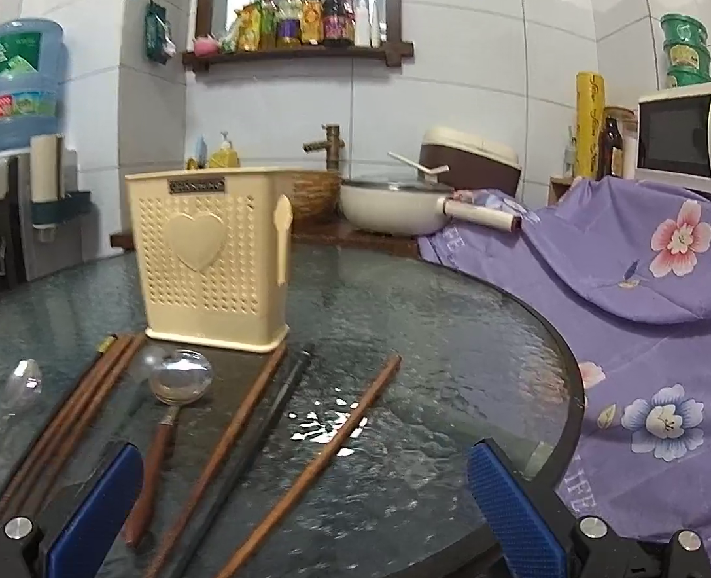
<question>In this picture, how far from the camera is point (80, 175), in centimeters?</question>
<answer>94.4 cm</answer>
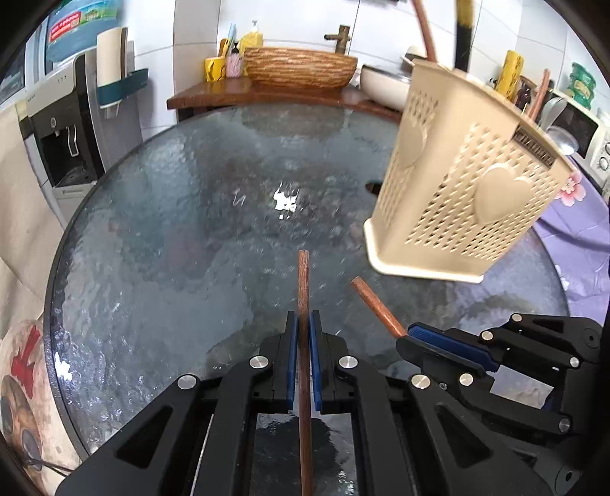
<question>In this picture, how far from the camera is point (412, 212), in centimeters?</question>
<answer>13.6 cm</answer>
